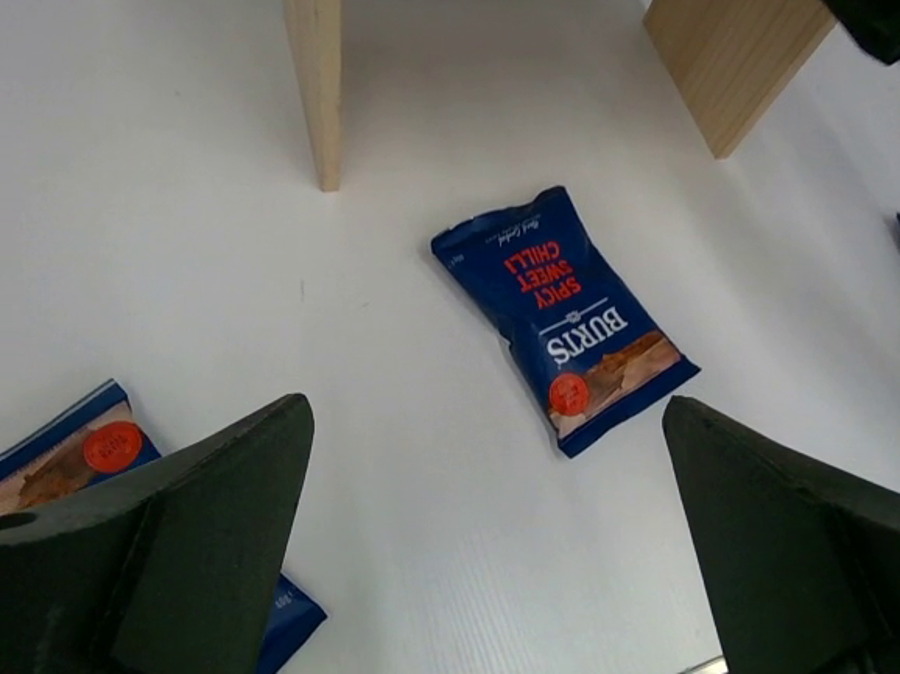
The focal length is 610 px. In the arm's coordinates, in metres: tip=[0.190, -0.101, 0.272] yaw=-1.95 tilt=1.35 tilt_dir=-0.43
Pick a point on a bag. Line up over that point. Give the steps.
Bag: pixel (594, 358)
Going straight down, the gripper lands at: (401, 555)
Offset right in the image ~ 0.126 m
Offset up in the image ~ 0.137 m
Image right, in the arm's axes = (cos(yaw), sin(yaw)) = (cos(-1.95), sin(-1.95)) = (-0.370, -0.929)
Image up, in the arm's axes = (-sin(yaw), cos(yaw)) = (0.929, -0.370)
Move = offset right * image right + offset up * image up = 0.126 * (-0.370, -0.929) + 0.137 * (0.929, -0.370) = (0.081, -0.168) m
New position = tip + move = (0.190, -0.101) + (0.081, -0.168) = (0.271, -0.269) m
Length of the move = sqrt(0.081**2 + (-0.168)**2) = 0.187 m
Lined up to begin with (within 0.02 m)? 0.187 >= 0.02, so no
